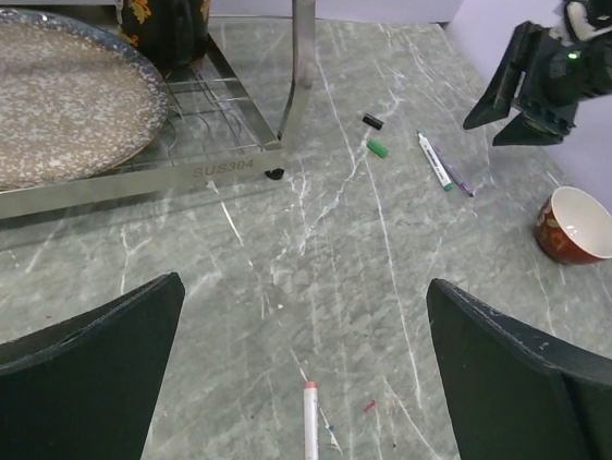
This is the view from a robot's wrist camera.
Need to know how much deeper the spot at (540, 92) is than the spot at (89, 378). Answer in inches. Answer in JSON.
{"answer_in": 12.9}
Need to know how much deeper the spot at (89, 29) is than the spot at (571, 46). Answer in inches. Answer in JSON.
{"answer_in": 4.2}
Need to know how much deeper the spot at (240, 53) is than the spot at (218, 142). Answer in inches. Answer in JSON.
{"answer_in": 4.0}
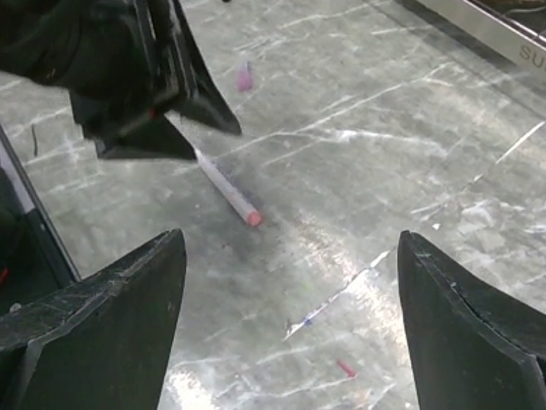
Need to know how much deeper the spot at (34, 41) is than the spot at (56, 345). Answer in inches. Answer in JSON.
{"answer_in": 8.3}
